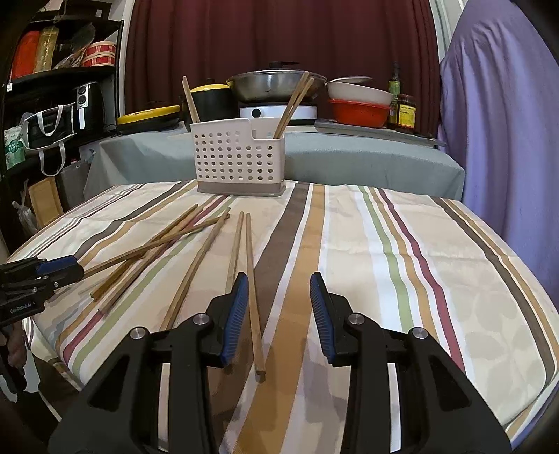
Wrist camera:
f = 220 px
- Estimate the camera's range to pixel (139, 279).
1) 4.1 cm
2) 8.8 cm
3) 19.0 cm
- 3
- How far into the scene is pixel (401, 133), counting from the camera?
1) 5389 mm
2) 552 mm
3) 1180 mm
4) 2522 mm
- 2
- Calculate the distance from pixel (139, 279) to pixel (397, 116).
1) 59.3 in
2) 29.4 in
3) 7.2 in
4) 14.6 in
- 2
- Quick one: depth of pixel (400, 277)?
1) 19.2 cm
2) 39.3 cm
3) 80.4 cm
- 1
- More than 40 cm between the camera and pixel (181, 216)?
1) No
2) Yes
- 1
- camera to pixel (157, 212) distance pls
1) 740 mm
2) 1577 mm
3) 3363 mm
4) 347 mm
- 4
